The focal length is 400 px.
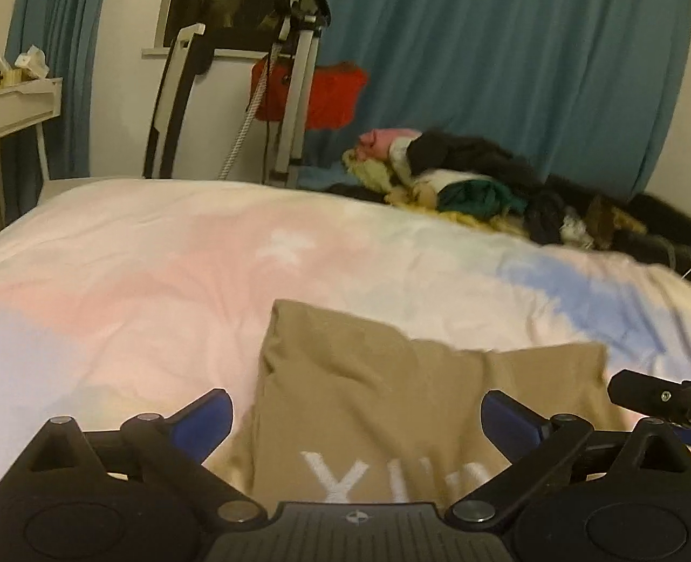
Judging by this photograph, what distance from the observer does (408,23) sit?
126.1 centimetres

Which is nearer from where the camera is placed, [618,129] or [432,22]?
[432,22]

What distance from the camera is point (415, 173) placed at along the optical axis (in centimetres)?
118.1

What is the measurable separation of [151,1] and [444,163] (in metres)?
1.345

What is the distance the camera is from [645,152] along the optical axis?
153.7 centimetres

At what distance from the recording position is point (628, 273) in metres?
0.586

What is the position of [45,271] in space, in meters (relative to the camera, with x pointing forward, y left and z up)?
(0.298, 0.280, 0.013)

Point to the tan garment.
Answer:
(397, 397)

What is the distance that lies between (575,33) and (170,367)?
6.098 ft

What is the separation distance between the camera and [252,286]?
36.6 centimetres

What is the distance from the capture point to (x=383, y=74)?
1.365 meters

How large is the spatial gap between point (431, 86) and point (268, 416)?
1505 mm

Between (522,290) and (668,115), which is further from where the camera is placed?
(668,115)

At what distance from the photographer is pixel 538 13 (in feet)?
4.047

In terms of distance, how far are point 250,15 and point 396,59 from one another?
0.638 m

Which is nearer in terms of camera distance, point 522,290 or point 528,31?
point 522,290

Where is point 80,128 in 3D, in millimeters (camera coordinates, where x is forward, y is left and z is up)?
(1362, 1138, 663)

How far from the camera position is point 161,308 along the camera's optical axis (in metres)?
0.306
